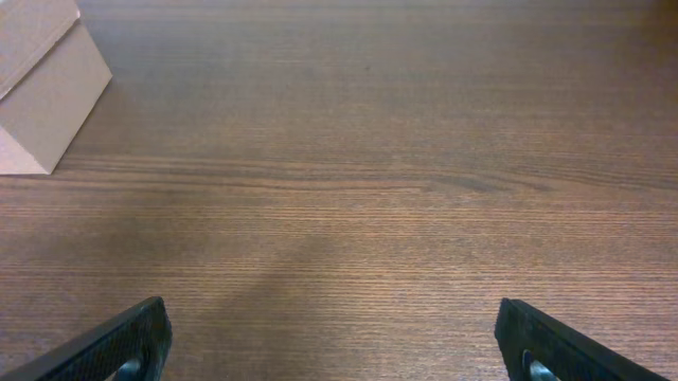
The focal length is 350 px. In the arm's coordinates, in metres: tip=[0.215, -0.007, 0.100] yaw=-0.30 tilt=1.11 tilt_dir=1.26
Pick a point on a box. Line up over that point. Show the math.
Box: at (48, 101)
Spot straight below the gripper: below the picture
Offset right in the picture ≈ -0.223 m
Offset up in the picture ≈ 0.187 m
Picture right, in the arm's axes = (cos(yaw), sin(yaw)) = (cos(-0.30), sin(-0.30)) = (0.955, -0.296)
Picture up, in the arm's axes = (-sin(yaw), cos(yaw)) = (0.296, 0.955)
Move = offset right · picture right + offset up · picture up = -0.223 · (0.955, -0.296) + 0.187 · (0.296, 0.955) = (-0.158, 0.245) m
Target = tip + move = (0.215, -0.007) + (-0.158, 0.245) = (0.057, 0.238) m
Length of the move = √((-0.158)² + 0.245²) = 0.292 m
Lined up to begin with (within 0.02 m)? 0.292 ≥ 0.02, so no
